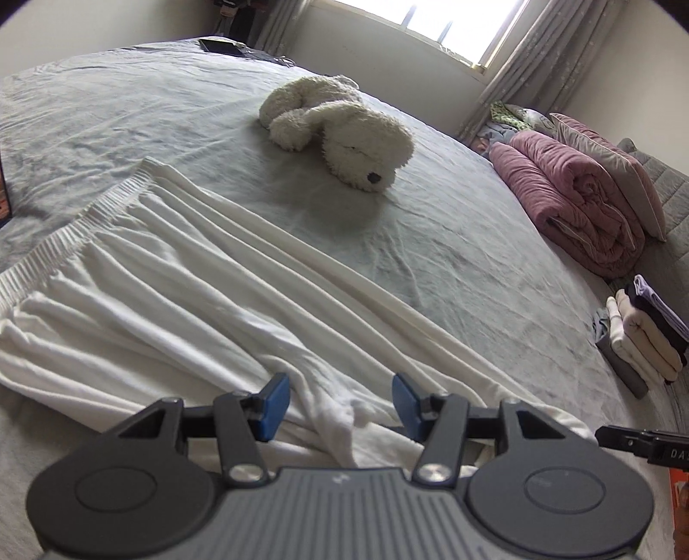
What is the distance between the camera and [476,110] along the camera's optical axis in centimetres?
182.0

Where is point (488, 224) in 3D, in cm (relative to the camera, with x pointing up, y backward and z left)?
(15.7, -58.4, -29.8)

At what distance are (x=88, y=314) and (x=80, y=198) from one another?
0.13 meters

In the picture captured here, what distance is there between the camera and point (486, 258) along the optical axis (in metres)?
0.46

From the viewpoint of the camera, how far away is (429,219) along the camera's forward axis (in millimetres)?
453

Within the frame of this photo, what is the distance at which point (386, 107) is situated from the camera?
114.6cm

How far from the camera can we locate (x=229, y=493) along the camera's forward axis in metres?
0.05

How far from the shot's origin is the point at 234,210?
0.895 feet

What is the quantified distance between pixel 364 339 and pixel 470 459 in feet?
0.40

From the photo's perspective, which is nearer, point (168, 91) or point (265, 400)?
point (265, 400)

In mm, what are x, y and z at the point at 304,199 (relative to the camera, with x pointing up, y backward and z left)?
(115, -344, 39)

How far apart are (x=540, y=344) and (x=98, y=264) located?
47.8 centimetres

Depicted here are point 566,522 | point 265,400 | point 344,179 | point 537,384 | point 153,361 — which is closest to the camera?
point 566,522

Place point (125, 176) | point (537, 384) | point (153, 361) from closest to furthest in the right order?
point (153, 361) → point (125, 176) → point (537, 384)

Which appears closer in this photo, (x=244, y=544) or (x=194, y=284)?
(x=244, y=544)

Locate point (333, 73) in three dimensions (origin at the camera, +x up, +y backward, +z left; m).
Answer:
(1.712, -1.952, 0.040)

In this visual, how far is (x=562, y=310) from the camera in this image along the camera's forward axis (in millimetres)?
486

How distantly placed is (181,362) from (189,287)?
5.9 cm

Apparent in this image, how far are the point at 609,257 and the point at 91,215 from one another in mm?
1309

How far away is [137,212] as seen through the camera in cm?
22.4

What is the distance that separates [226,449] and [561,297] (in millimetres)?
648

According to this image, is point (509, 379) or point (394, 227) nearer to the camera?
point (509, 379)

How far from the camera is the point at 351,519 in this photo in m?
0.05
